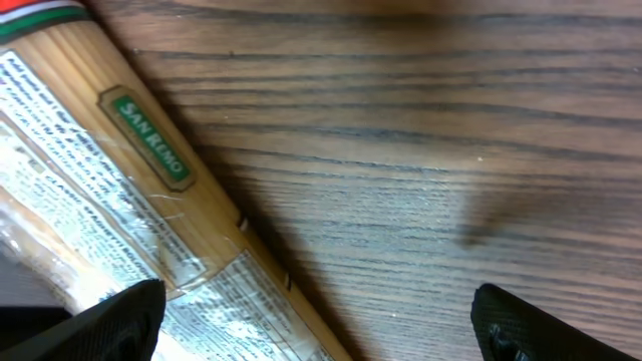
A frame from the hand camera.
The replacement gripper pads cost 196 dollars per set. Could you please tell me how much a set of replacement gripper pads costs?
196 dollars
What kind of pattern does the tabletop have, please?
Wood grain
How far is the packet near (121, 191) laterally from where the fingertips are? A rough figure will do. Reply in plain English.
Best guess: 6 centimeters to the left.
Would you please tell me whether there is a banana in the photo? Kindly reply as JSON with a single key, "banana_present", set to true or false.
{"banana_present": false}
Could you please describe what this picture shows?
A shiny plastic-wrapped packet with a brown side lies on a dark wood-grain surface, with two dark gripper fingertips visible at the bottom edge.
